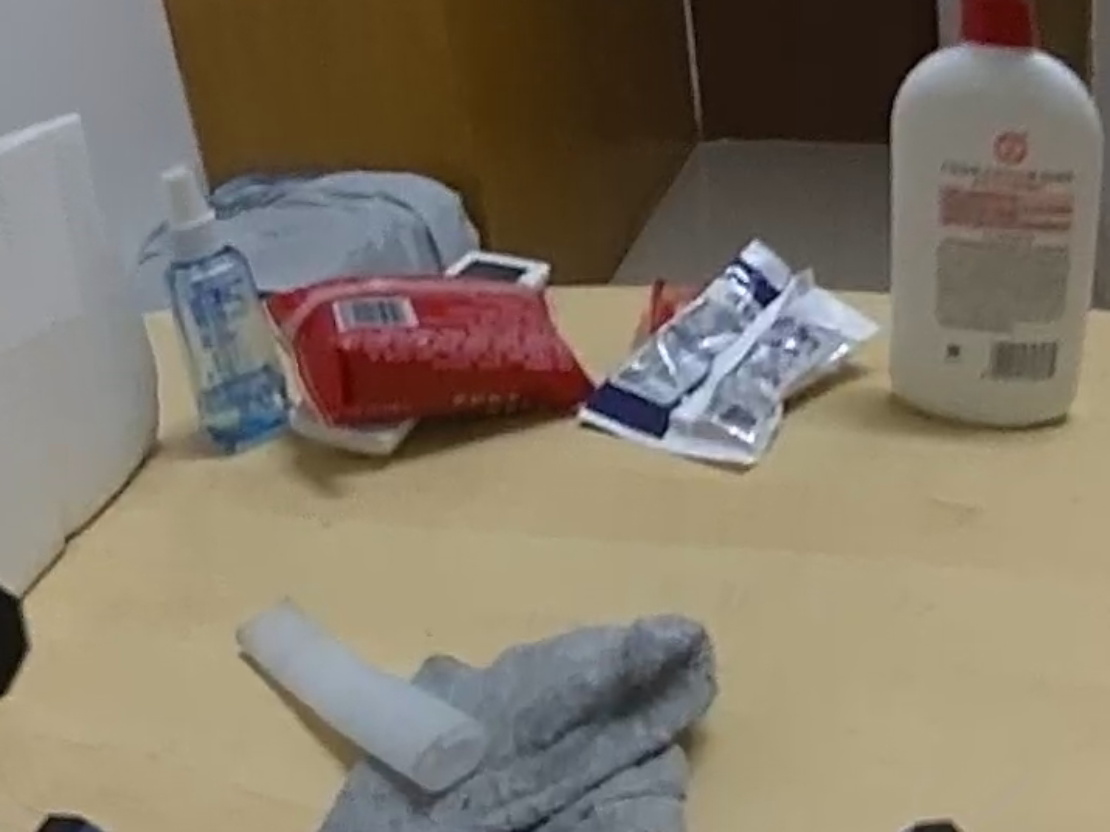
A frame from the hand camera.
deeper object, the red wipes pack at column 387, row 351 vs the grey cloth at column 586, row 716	red wipes pack
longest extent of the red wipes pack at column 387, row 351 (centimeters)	11
